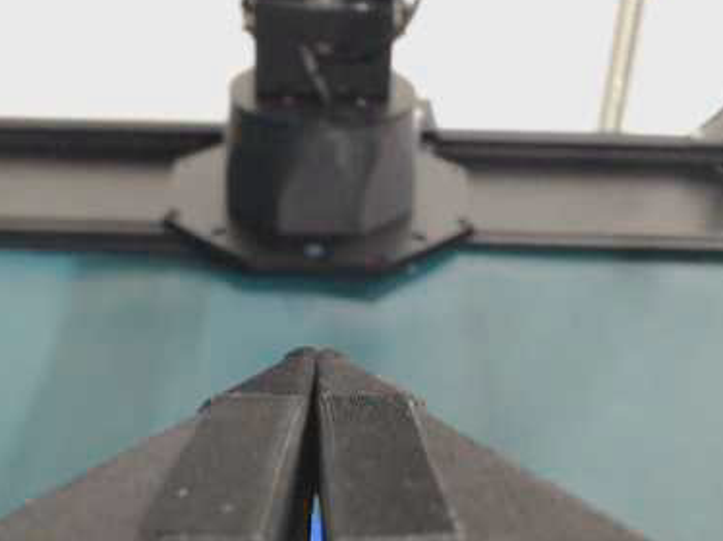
the surface at [640, 242] to the surface at [260, 337] straight line = 266mm
the surface at [360, 341]–the surface at [99, 356] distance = 149mm
the surface at [553, 176] vs the surface at [360, 341] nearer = the surface at [360, 341]
the surface at [99, 356] camera distance = 694mm
true distance the surface at [312, 261] to the surface at [553, 176] = 245mm
depth at the surface at [640, 242] = 809mm
camera range to the surface at [623, 385] = 671mm
depth at the surface at [260, 337] = 713mm
